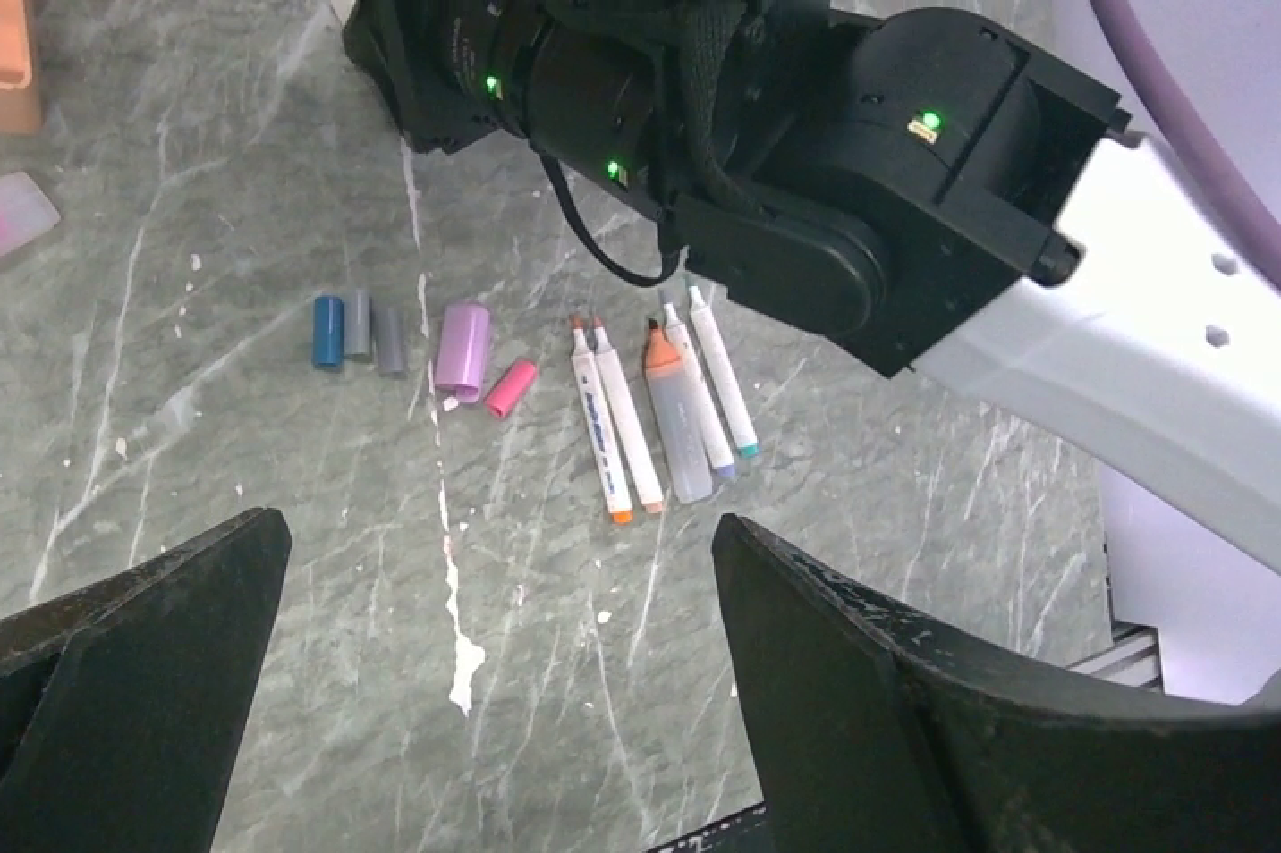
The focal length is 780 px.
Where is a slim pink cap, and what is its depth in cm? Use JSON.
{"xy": [519, 376], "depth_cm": 38.6}
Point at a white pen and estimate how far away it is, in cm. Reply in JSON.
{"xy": [609, 365], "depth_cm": 41.3}
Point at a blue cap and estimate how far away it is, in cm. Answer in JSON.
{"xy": [330, 304], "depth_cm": 34.4}
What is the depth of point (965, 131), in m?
0.18
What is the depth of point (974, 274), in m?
0.18
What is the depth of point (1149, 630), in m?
0.69
